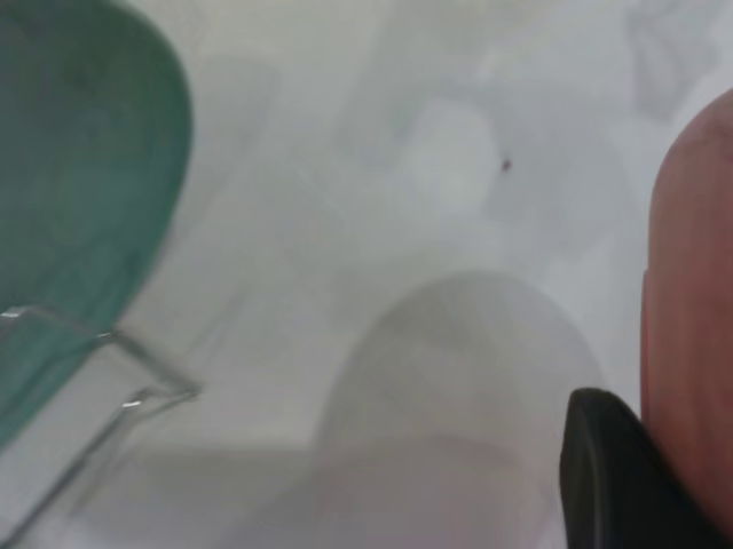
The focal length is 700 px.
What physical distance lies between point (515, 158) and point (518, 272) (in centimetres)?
5.8

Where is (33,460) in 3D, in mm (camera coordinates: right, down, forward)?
(-125, 65, 259)

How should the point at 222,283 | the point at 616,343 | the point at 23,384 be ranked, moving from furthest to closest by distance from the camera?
the point at 616,343, the point at 222,283, the point at 23,384

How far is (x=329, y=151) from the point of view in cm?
31.9

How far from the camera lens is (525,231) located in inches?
13.11

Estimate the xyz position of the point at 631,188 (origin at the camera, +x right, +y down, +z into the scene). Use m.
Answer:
(0.129, -0.048, 0.353)

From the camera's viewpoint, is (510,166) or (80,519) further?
(510,166)

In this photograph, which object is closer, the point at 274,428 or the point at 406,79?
the point at 274,428

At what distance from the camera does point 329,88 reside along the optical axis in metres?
0.327

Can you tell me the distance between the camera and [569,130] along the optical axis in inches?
13.92

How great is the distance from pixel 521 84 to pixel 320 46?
0.336 feet

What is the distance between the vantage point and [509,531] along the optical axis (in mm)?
295

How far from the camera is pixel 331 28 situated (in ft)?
1.102

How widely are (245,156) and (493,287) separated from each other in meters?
0.126

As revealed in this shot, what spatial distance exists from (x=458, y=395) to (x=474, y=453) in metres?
0.025

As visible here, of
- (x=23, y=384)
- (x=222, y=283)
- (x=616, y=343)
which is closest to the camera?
(x=23, y=384)

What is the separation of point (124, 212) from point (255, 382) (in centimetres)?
8.4

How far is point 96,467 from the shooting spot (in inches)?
10.39

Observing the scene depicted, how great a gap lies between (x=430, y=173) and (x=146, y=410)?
162 millimetres

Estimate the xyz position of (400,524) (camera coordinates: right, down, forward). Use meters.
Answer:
(0.010, 0.098, 0.285)

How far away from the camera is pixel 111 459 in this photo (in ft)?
0.872

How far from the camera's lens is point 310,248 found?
0.305 m
